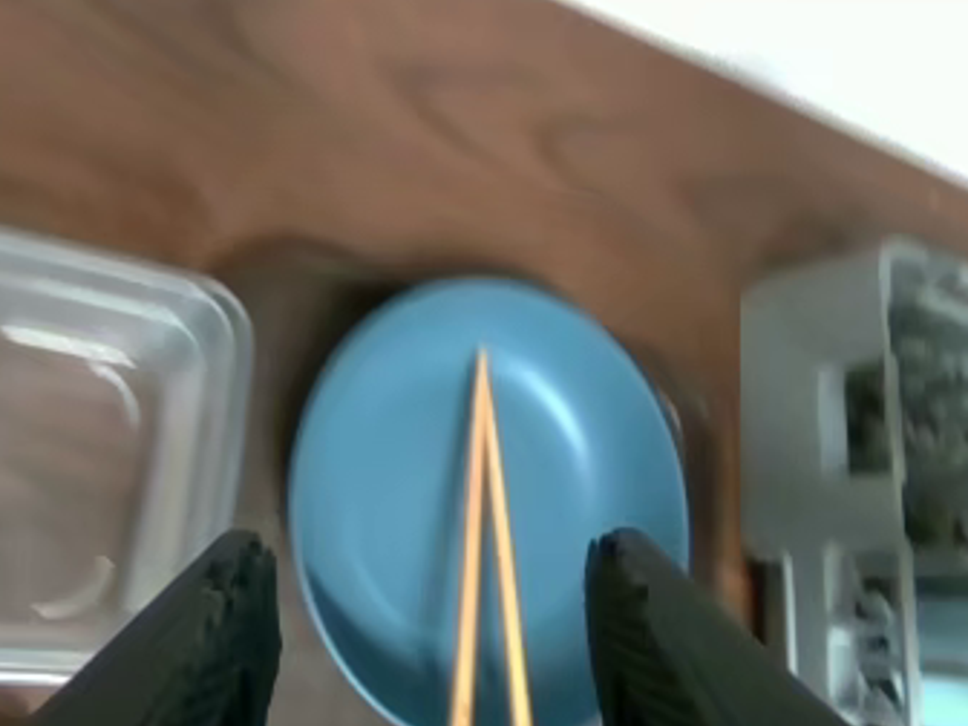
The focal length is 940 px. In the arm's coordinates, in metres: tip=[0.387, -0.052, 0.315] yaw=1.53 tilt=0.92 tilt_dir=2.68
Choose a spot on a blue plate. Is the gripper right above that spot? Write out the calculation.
Blue plate: at (586, 442)
Where the gripper would land: (26, 587)
Error right in the picture ~ 0.254 m
Error up in the picture ~ 0.072 m
Picture right, in the arm's axes = (cos(yaw), sin(yaw)) = (cos(1.53), sin(1.53)) = (0.041, 0.999)
Picture up, in the arm's axes = (-sin(yaw), cos(yaw)) = (-0.999, 0.041)
Move = error right * picture right + error up * picture up = 0.254 * (0.041, 0.999) + 0.072 * (-0.999, 0.041) = (-0.062, 0.257) m
New position = tip + move = (0.387, -0.052) + (-0.062, 0.257) = (0.325, 0.205) m
Distance to move = sqrt((-0.062)**2 + 0.257**2) = 0.264 m
Lined up (within 0.02 m)? 0.264 >= 0.02, so no
